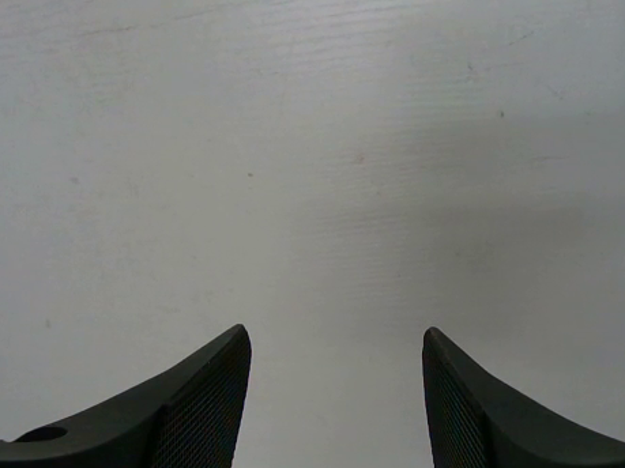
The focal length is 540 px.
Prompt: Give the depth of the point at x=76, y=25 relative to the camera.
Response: 30.7 cm

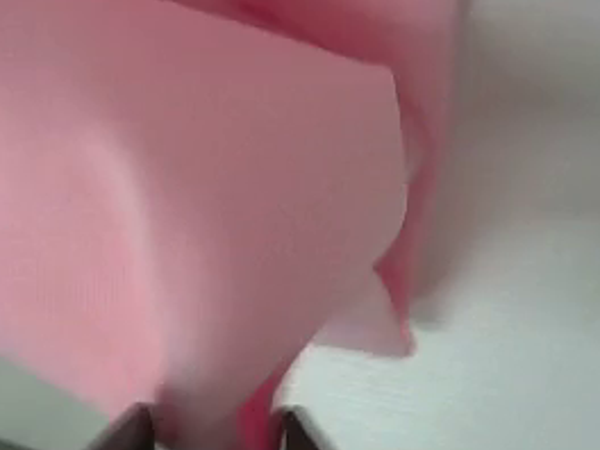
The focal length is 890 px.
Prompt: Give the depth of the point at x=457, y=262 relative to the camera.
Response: 25.2 cm

